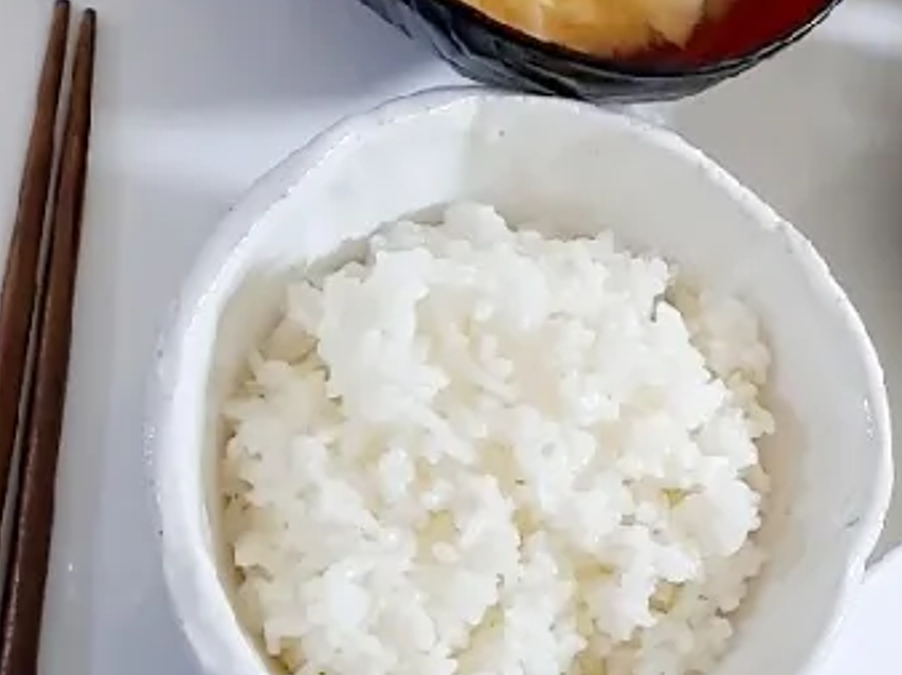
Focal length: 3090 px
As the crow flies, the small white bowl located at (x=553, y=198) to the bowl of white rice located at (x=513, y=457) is 51 mm.
